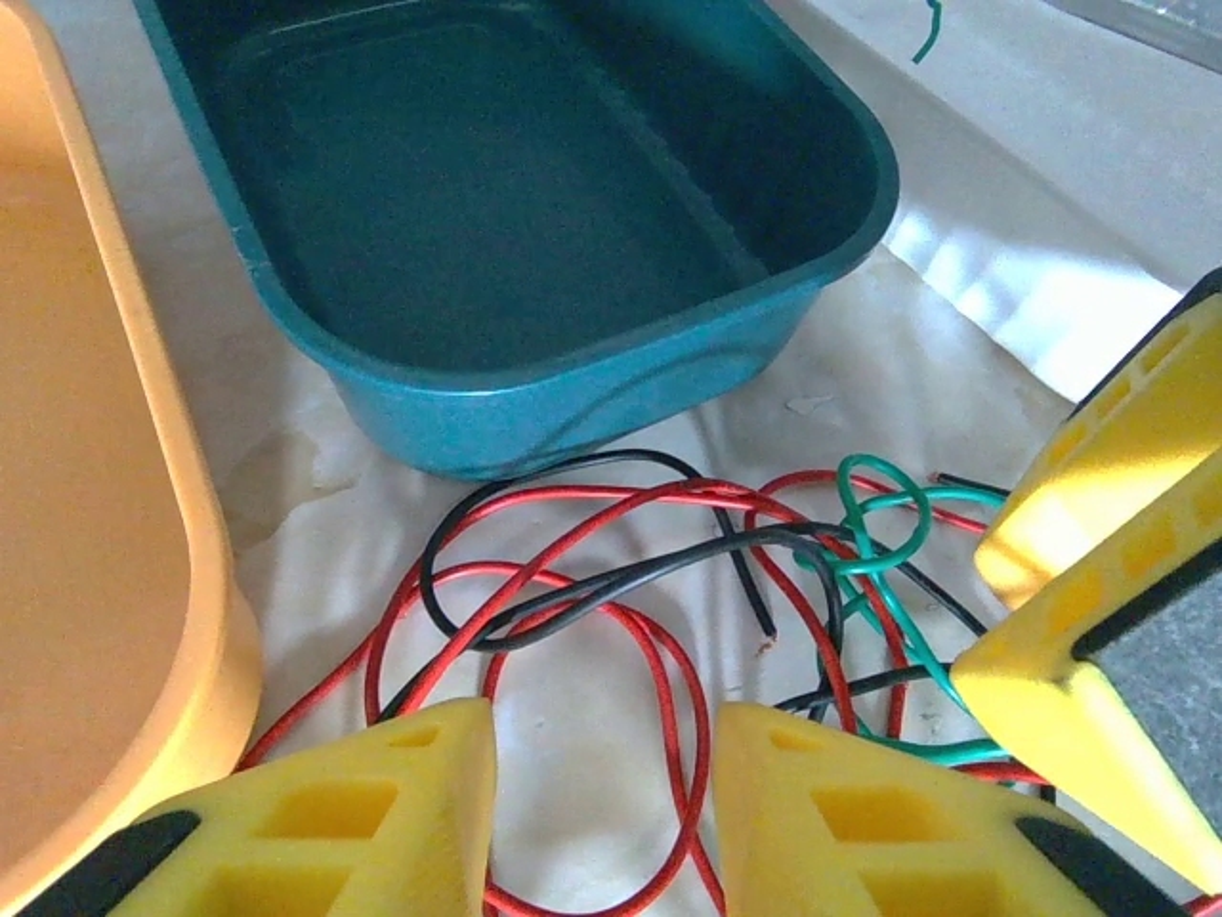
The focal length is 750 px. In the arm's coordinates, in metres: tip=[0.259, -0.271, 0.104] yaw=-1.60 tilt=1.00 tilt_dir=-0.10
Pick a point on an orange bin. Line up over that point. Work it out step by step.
Orange bin: at (128, 640)
Going straight down, the gripper lands at: (553, 818)
Offset right in the image ≈ -0.105 m
Offset up in the image ≈ 0.036 m
Image right, in the arm's axes = (cos(yaw), sin(yaw)) = (cos(-1.60), sin(-1.60)) = (-0.029, -1.000)
Image up, in the arm's axes = (-sin(yaw), cos(yaw)) = (1.000, -0.029)
Move = offset right × image right + offset up × image up = -0.105 × (-0.029, -1.000) + 0.036 × (1.000, -0.029) = (0.039, 0.104) m
Target = tip + move = (0.259, -0.271) + (0.039, 0.104) = (0.298, -0.167) m
Length of the move = √(0.039² + 0.104²) = 0.111 m
Already lined up (within 0.02 m)? 0.111 ≥ 0.02, so no
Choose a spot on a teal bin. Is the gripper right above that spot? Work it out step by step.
Teal bin: at (541, 224)
Going straight down, the gripper lands at: (553, 818)
Offset right in the image ≈ -0.013 m
Offset up in the image ≈ 0.183 m
Image right, in the arm's axes = (cos(yaw), sin(yaw)) = (cos(-1.60), sin(-1.60)) = (-0.029, -1.000)
Image up, in the arm's axes = (-sin(yaw), cos(yaw)) = (1.000, -0.029)
Move = offset right × image right + offset up × image up = -0.013 × (-0.029, -1.000) + 0.183 × (1.000, -0.029) = (0.183, 0.008) m
Target = tip + move = (0.259, -0.271) + (0.183, 0.008) = (0.442, -0.263) m
Length of the move = √(0.183² + 0.008²) = 0.183 m
Lined up (within 0.02 m)? 0.183 ≥ 0.02, so no
